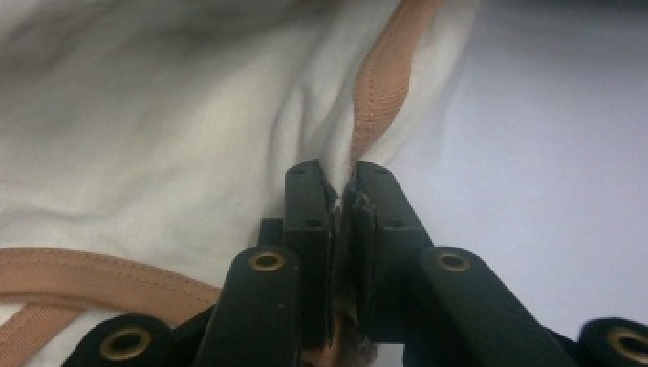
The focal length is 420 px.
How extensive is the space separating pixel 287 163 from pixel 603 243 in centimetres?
8.7

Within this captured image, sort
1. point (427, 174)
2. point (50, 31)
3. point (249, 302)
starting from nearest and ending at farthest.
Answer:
1. point (249, 302)
2. point (427, 174)
3. point (50, 31)

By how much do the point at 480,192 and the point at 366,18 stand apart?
0.207 feet

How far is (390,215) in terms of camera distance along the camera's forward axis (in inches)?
3.20

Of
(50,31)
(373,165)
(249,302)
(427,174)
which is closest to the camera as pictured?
(249,302)

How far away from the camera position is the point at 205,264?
0.296 ft

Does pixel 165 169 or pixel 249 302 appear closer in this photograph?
pixel 249 302

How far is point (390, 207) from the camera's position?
0.084 metres

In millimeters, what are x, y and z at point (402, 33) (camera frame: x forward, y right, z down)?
(122, 22, -43)

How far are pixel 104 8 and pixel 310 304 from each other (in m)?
0.148

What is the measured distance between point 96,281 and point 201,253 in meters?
0.023

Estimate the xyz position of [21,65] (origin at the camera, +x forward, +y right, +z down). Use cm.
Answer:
(14.4, -11.0, -4.3)

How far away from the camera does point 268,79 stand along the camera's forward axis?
0.399ft

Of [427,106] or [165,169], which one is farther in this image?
[427,106]

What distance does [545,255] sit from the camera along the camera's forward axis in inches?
4.47

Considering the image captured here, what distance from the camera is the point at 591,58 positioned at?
149mm

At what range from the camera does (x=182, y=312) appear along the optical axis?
3.30 inches

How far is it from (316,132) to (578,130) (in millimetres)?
85

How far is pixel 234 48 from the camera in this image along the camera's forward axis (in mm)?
133

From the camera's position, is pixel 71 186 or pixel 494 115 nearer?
pixel 71 186

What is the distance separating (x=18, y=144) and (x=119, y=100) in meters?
0.037

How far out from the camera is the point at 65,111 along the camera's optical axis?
132mm

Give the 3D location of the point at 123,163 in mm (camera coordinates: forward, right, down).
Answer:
(104, -52, -5)
